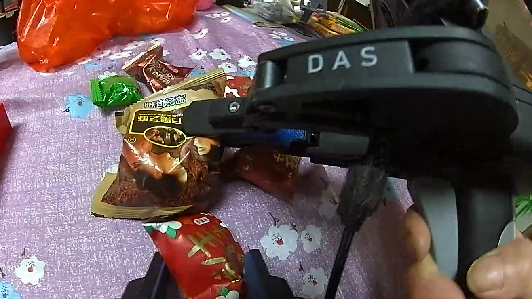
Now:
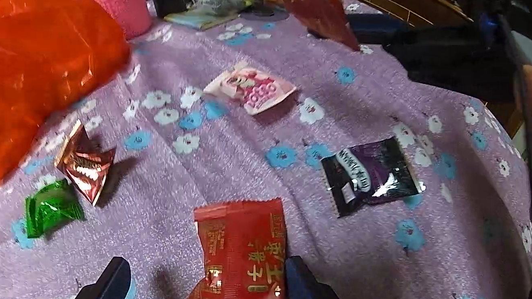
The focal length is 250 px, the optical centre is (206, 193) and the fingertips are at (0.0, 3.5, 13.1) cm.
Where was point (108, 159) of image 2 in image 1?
[183, 74]
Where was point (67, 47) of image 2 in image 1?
out of view
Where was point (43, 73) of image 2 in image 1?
out of view
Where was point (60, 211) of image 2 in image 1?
[133, 93]
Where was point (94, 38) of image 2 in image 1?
out of view
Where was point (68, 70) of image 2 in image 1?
[151, 7]
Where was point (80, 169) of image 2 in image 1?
[155, 73]
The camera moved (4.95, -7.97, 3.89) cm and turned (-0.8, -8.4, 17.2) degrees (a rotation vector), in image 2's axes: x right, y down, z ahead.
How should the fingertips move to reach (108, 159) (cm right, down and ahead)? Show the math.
Match in image 1: (183, 74)
Lens distortion: too large to triangulate
Depth by eye ≈ 17.0 cm
Right of the camera ≈ -7.0 cm
Down from the camera ≈ -2.4 cm
Offset = (right, down, depth) - fingertips = (-7.0, -2.4, 17.0) - (0.0, 3.5, 13.1) = (-7.0, -5.9, 3.9) cm
Between the fingers? no
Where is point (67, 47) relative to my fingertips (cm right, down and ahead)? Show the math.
Match in image 1: out of view, so can't triangulate
Depth by eye ≈ 20.9 cm
Right of the camera ≈ -15.3 cm
Down from the camera ≈ -16.1 cm
Offset = (right, down, depth) - fingertips = (-15.3, -16.1, 20.9) - (0.0, 3.5, 13.1) = (-15.3, -19.6, 7.8) cm
Between the fingers? no
